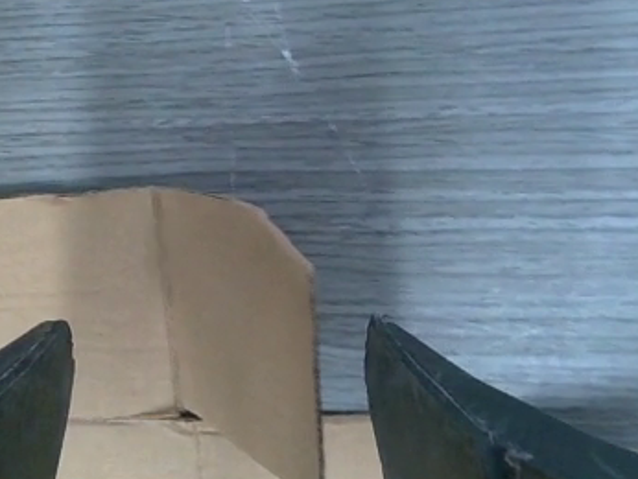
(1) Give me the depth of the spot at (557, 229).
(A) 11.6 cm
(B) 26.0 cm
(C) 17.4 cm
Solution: (C)
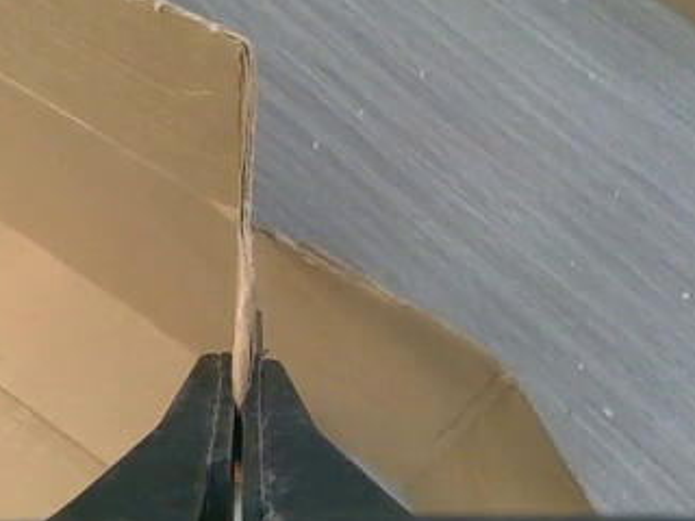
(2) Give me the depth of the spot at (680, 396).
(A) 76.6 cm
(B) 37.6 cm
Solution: (B)
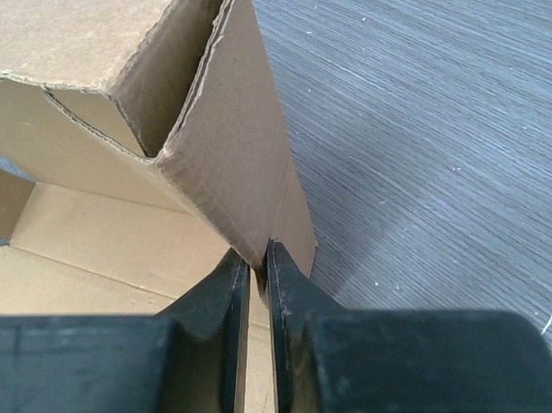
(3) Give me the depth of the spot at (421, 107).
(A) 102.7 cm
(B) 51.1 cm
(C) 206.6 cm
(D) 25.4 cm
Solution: (D)
